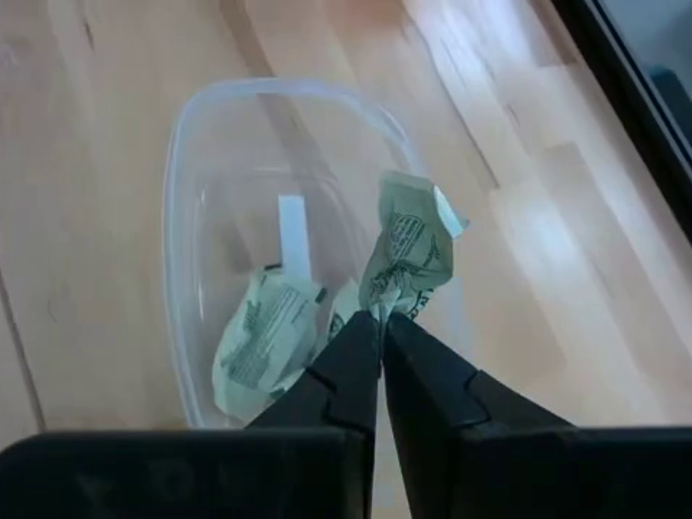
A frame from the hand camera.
The distance from the camera to the spot at pixel x=9, y=300 comes out to 16.1 cm.
As far as I can tell, the spot at pixel x=258, y=286 is 19.0 cm from the camera.
The spot at pixel x=359, y=130 lies at roughly 23.7 cm from the camera.
As far as I can tell, the spot at pixel x=46, y=23 is 19.8 cm from the camera.
Along the camera's viewing axis, the spot at pixel x=191, y=384 is 17.2 cm out.
